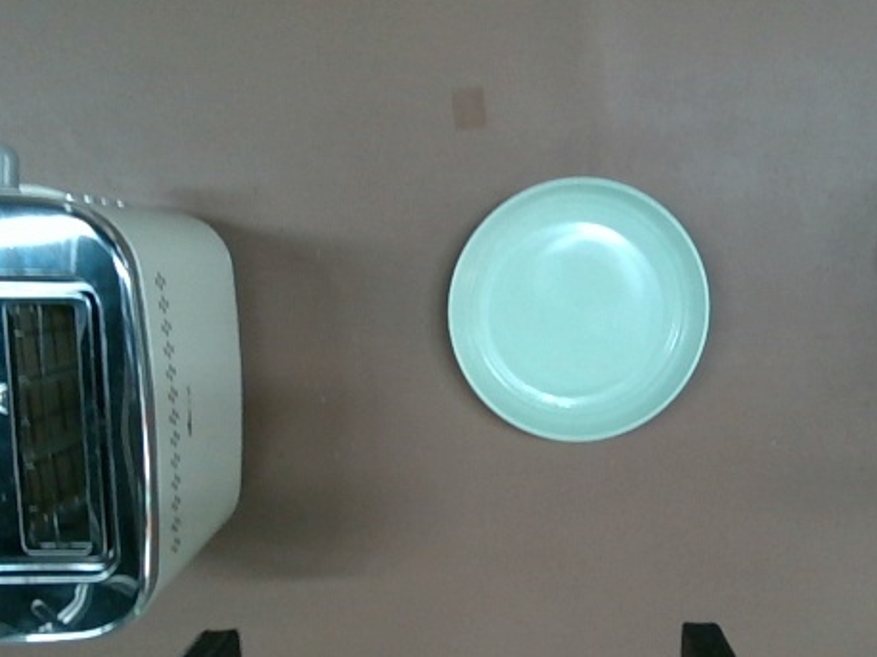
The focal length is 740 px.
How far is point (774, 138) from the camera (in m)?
0.577
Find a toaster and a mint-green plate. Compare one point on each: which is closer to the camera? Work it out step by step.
Toaster: pixel (67, 330), depth ≈ 40.8 cm
Mint-green plate: pixel (577, 297), depth ≈ 57.7 cm
Comparison: 40.8 < 57.7
Closer to the camera: toaster
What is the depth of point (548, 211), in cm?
55.9
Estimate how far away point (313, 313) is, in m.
0.574
